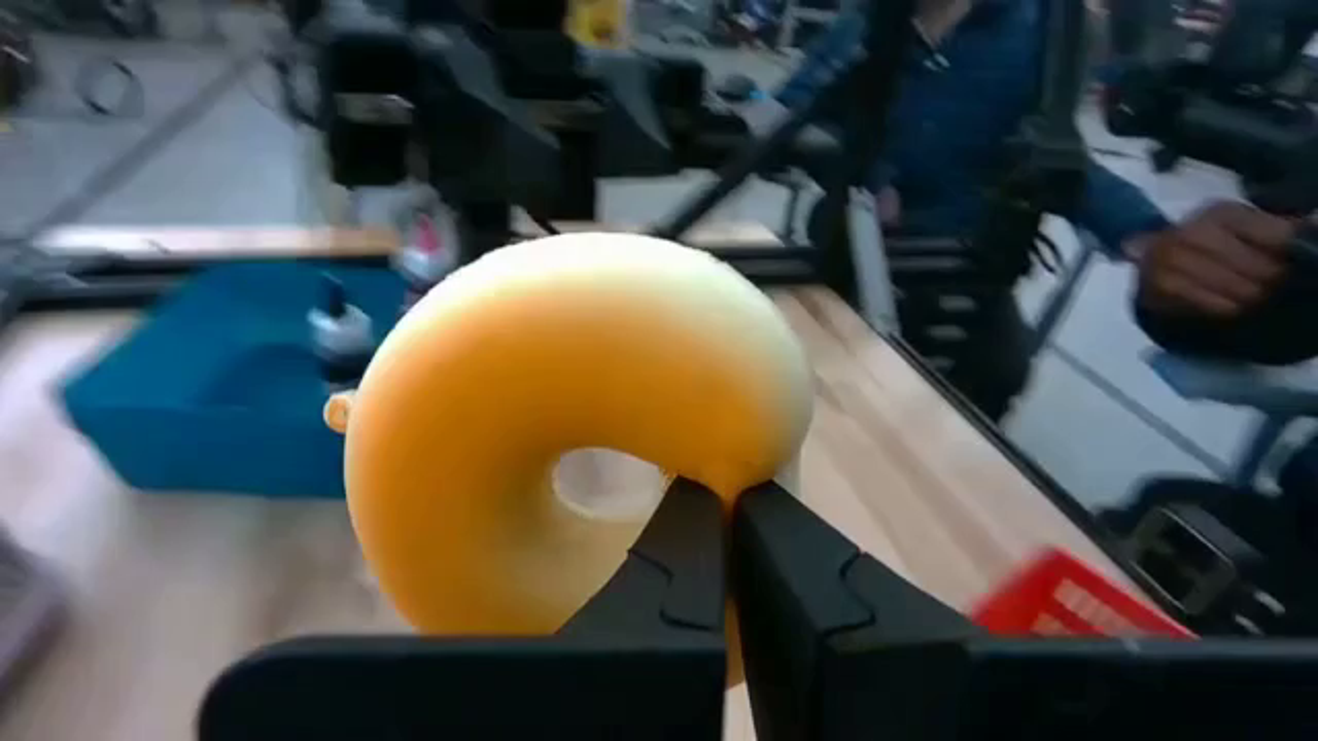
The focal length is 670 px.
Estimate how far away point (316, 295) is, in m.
0.516
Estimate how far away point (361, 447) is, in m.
0.100
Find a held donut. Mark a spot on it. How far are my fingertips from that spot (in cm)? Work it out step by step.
Where the fingertips would meet: at (726, 493), depth ≈ 11.0 cm
Held donut: at (571, 429), depth ≈ 9.9 cm
Ahead = object depth - fingertip depth = 9.9 - 11.0 = -1.1 cm
Right of the fingertips ≈ -2.4 cm
Down from the fingertips ≈ -1.1 cm
Total distance = sqrt(ahead^2 + right^2 + down^2) = sqrt((-1.1)^2 + (-2.4)^2 + (-1.1)^2) = 2.9 cm
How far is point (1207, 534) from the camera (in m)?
0.371
